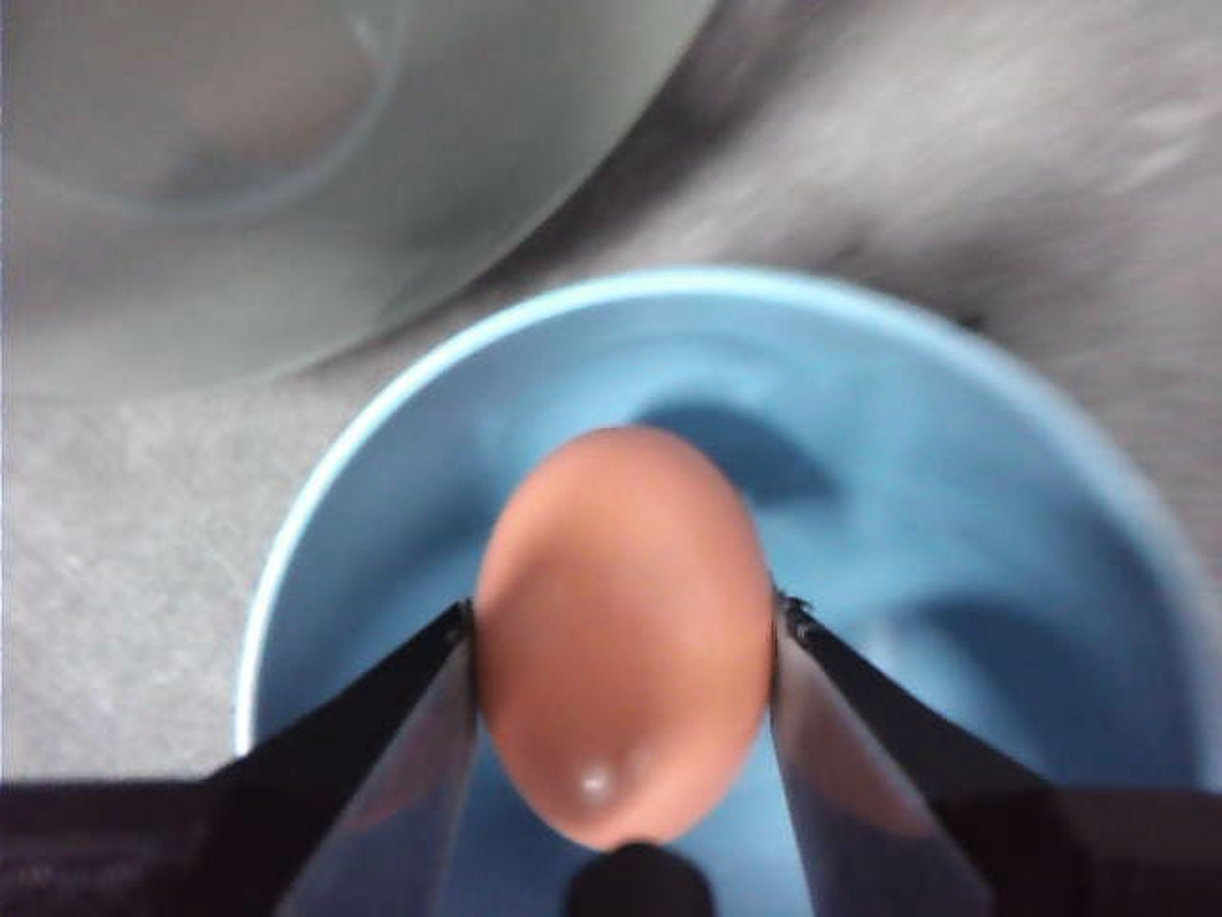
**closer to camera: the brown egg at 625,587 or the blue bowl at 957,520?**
The brown egg

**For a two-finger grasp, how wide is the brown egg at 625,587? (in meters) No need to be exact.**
Approx. 0.04m

